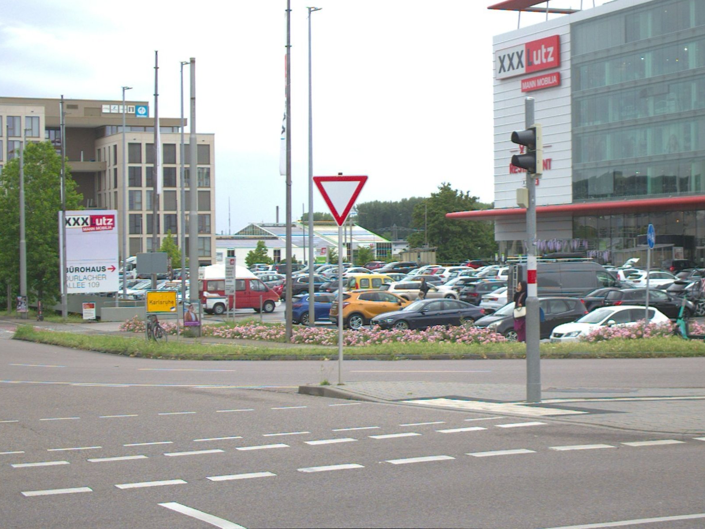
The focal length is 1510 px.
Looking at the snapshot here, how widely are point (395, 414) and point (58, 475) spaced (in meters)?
5.89

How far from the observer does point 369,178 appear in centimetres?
2154

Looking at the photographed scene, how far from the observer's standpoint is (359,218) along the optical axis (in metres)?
21.6

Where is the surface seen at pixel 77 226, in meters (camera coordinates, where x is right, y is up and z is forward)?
(-14.16, 1.93, 77.68)

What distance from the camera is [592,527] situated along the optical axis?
350 inches

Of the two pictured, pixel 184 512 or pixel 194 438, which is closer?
pixel 184 512

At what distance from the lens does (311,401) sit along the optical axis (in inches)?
804

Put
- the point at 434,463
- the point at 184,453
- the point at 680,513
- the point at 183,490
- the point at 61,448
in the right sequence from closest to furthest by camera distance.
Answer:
the point at 680,513
the point at 183,490
the point at 434,463
the point at 184,453
the point at 61,448

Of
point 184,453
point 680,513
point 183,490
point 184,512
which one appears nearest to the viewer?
point 680,513

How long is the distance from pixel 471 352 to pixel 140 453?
19.6 m

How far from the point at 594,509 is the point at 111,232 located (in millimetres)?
70129

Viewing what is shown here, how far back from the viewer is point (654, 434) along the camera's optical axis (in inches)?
541

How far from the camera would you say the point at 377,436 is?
14641mm

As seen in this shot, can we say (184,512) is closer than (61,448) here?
Yes

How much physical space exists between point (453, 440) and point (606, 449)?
5.34ft

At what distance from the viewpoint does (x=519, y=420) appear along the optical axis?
51.8ft

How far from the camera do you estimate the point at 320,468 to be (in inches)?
480

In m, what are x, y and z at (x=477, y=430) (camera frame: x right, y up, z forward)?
(1.23, -1.62, 14.83)

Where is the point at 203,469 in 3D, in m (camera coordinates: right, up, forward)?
(-1.24, -1.69, 12.59)

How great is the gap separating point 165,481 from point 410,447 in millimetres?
2599

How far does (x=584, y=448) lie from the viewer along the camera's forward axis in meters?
12.9

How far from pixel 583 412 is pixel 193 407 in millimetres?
5688

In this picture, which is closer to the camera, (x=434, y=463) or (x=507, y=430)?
(x=434, y=463)
